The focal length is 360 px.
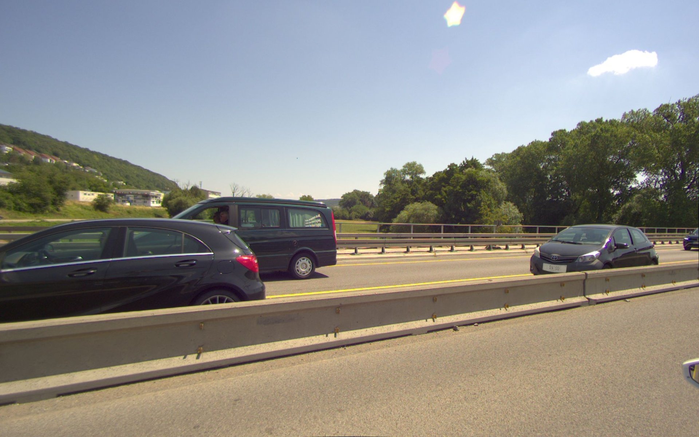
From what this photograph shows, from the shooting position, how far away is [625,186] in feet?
253

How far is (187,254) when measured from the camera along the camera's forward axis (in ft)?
13.6

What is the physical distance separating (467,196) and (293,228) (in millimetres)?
70919

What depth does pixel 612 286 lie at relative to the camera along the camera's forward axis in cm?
740

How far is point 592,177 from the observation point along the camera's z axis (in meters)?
79.9

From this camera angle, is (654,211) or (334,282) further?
(654,211)

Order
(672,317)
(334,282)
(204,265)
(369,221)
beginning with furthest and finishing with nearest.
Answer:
(369,221)
(334,282)
(672,317)
(204,265)

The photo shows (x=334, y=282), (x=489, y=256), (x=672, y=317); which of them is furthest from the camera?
(x=489, y=256)

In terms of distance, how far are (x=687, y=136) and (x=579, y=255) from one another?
67938mm

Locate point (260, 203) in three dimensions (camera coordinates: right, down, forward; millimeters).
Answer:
(-2180, -413, 8536)

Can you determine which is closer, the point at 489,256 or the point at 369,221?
the point at 489,256

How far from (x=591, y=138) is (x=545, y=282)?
3434 inches

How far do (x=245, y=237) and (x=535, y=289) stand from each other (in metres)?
4.87

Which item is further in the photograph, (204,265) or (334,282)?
(334,282)

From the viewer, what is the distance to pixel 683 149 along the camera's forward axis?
56.5m

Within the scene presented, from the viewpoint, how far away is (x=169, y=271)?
4032 mm

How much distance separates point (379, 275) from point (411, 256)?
4.83 metres

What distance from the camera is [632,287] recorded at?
7689 millimetres

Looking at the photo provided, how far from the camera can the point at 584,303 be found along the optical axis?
663cm

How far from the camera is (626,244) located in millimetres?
8985

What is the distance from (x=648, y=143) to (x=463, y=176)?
3013cm

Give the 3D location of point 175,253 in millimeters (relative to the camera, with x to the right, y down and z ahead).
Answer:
(-2010, 353, 4074)

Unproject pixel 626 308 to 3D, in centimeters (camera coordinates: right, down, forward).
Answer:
(483, 148, 631)
